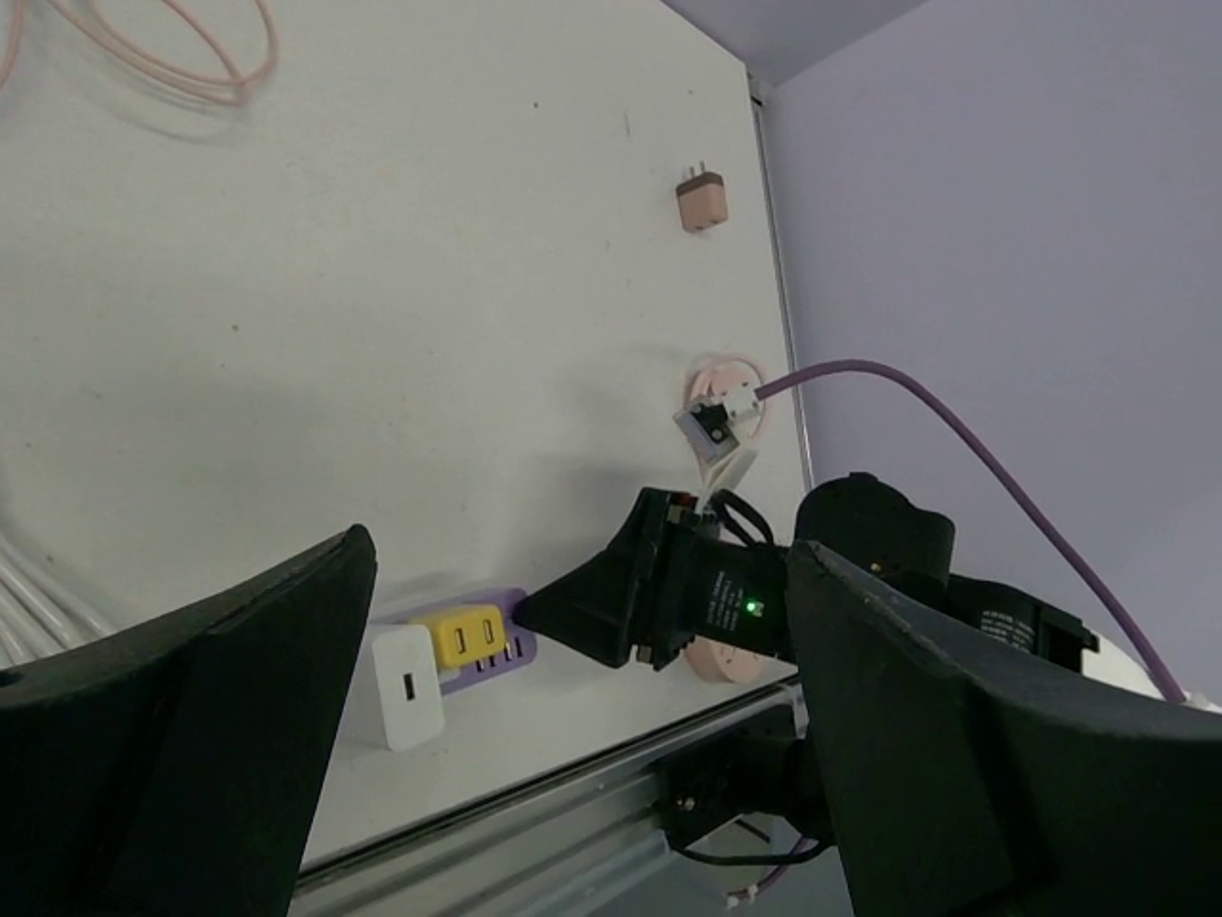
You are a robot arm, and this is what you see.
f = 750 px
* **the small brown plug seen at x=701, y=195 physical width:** 4.5 cm
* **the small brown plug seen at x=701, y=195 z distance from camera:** 70.8 cm
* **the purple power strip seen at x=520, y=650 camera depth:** 46.5 cm
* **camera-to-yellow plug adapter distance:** 38.6 cm
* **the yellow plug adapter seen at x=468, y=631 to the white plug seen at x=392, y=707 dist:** 5.9 cm
